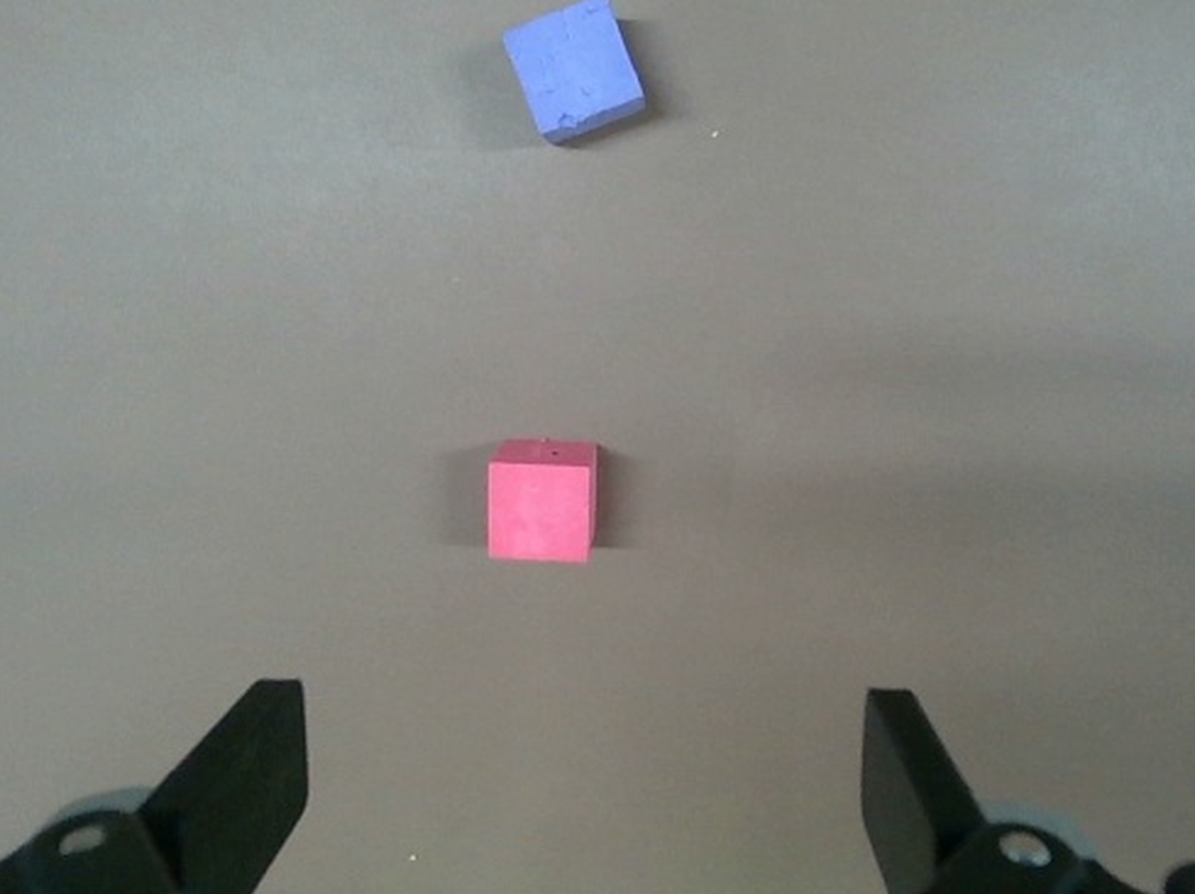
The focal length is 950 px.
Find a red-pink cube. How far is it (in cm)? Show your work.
Position in the image: (541, 499)
Edge pixels: (542, 440), (542, 560)
Apparent size = 560 - 440 = 120 px
Real size: about 7.3 cm
Distance = focal length * real size / apparent size = 950 * 7.3 / 120 = 57.8 cm
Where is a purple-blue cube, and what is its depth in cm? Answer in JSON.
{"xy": [575, 69], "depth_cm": 51.6}
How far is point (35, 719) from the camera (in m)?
0.642
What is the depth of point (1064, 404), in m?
0.602
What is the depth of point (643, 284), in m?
0.592
